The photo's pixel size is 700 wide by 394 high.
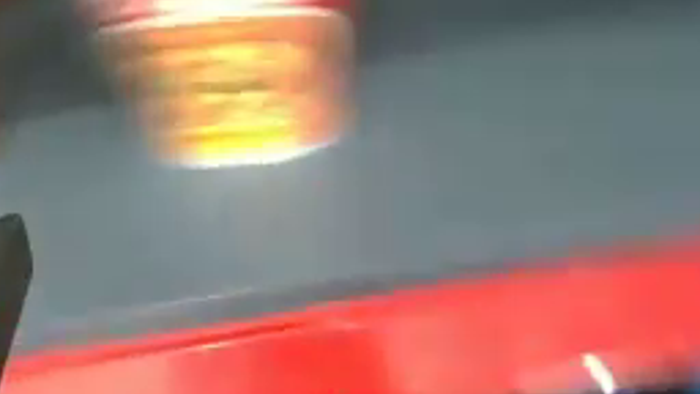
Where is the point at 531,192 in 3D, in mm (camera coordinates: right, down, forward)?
(59, -1, 299)

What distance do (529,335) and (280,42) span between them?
0.12m

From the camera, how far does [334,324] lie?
27.1cm

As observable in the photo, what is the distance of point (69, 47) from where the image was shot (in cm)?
39.9

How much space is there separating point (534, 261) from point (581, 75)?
0.338ft

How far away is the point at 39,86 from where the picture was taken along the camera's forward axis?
0.38 metres

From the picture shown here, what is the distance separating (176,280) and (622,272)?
0.14 m

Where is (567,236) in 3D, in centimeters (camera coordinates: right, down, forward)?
(6.7, 1.3, 28.2)

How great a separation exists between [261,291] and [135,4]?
0.10 meters

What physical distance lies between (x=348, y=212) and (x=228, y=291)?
0.05 m

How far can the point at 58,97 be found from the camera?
37.0 cm

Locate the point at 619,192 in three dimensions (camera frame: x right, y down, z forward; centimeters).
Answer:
(8.7, -0.1, 29.5)

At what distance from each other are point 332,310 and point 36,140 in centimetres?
15.0

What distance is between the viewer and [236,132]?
321mm

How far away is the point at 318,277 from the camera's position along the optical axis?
27.9 centimetres

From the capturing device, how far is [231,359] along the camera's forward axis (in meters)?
0.27

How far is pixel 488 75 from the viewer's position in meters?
0.35

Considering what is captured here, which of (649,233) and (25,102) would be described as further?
(25,102)

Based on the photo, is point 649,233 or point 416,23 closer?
point 649,233

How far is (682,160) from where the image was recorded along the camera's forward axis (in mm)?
306

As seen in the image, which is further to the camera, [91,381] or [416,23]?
[416,23]
